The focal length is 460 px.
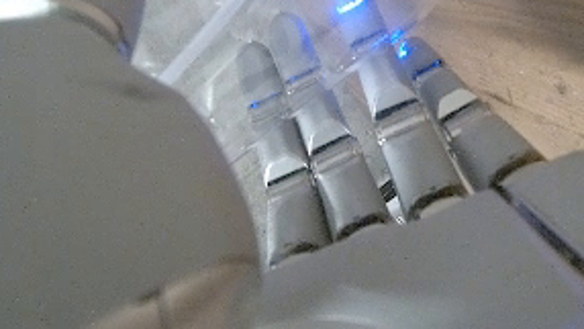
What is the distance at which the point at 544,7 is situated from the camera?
17.8 cm

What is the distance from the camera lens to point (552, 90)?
0.696 feet

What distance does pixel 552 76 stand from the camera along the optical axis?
0.205 meters

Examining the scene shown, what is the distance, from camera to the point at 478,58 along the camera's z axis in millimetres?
268

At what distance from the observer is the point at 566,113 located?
0.214 m
